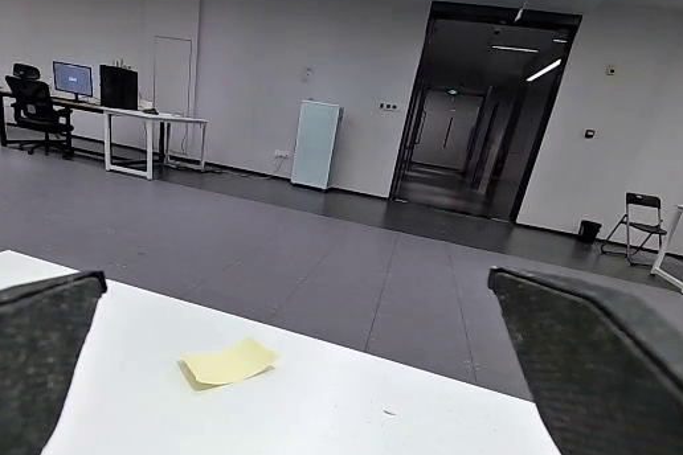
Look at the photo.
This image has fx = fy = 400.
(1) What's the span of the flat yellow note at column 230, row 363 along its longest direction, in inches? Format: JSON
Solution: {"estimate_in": 4.0}
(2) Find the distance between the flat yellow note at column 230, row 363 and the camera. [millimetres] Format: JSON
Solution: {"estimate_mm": 450}
